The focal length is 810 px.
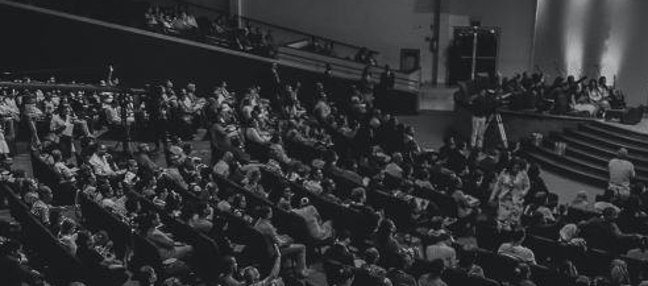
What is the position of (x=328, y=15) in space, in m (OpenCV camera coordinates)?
(0.13, -3.72, 23.77)

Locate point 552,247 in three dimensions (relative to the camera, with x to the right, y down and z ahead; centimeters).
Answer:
(269, 123, 963)

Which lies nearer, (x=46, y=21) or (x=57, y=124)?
(x=57, y=124)

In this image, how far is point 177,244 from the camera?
951 centimetres

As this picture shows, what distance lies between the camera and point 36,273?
8.05 meters

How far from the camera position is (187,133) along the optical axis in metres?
16.7

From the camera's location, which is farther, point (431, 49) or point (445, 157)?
point (431, 49)

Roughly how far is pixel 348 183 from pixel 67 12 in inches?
489

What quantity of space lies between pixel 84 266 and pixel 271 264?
215 cm

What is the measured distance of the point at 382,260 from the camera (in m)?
9.34

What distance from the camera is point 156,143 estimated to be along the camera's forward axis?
15472 millimetres

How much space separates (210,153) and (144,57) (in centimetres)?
663

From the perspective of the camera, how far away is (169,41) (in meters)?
21.4

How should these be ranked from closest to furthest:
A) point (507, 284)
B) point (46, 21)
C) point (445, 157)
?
point (507, 284), point (445, 157), point (46, 21)

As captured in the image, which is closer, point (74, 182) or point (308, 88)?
point (74, 182)

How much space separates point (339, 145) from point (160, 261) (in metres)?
7.24

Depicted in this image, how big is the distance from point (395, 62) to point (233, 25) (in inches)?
189

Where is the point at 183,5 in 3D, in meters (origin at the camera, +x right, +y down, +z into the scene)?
(-4.20, -4.09, 24.25)

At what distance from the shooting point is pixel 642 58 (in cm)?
1971

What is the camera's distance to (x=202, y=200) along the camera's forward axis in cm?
1023

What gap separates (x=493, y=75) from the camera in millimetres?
21485

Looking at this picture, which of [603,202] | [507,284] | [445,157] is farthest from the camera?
[445,157]

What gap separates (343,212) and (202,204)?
1882 mm
